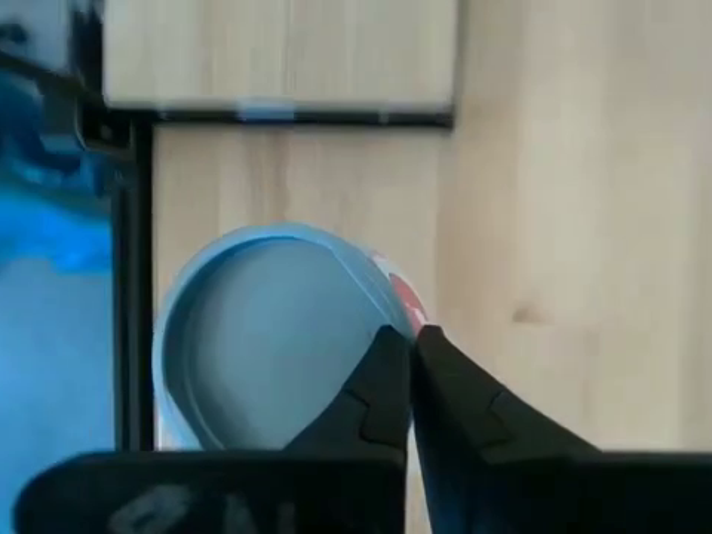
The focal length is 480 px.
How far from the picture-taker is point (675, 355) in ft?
0.881

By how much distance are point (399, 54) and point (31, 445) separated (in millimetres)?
1500

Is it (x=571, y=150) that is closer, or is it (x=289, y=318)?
(x=289, y=318)

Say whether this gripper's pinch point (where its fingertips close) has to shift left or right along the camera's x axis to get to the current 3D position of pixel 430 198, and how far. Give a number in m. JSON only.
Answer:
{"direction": "right", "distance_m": 0.033}

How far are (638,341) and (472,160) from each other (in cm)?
14.1

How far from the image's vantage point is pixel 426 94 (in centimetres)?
24.2

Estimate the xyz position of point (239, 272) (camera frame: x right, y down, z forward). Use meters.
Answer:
(-0.029, 0.001, 0.122)

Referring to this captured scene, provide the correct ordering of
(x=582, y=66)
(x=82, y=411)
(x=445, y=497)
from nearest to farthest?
(x=445, y=497) < (x=582, y=66) < (x=82, y=411)

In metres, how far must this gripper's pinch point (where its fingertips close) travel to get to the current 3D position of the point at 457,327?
0.189

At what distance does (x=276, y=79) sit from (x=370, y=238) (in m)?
0.105

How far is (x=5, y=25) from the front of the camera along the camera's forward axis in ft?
3.761

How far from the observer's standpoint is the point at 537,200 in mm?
277

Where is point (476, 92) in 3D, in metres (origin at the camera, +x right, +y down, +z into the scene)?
(0.071, -0.102, 0.279)

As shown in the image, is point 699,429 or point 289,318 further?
point 699,429

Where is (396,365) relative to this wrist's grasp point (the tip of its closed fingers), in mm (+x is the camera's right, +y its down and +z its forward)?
(-6, -2, -29)

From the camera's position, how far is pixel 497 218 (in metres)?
0.282

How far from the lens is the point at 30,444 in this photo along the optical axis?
4.259 ft

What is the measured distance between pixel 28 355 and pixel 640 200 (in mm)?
1459

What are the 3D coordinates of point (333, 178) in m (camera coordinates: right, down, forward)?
(-0.014, -0.055, 0.299)

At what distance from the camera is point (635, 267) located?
26.9 cm

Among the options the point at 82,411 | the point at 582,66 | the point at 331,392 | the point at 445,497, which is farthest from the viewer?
the point at 82,411

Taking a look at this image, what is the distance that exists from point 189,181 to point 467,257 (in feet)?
0.612

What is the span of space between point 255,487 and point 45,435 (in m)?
1.556

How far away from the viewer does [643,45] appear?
0.856ft

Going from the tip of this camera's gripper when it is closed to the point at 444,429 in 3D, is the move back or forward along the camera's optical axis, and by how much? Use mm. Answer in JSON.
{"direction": "back", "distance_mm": 38}

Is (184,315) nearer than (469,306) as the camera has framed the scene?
Yes

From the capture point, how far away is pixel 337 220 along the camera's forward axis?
0.300 m
